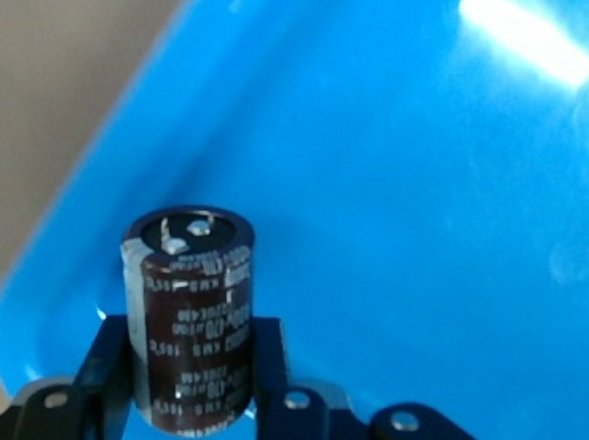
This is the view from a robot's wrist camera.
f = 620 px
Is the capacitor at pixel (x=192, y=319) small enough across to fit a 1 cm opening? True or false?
false
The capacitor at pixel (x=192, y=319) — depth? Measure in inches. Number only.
5.3
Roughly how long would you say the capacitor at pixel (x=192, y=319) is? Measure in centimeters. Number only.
5.4
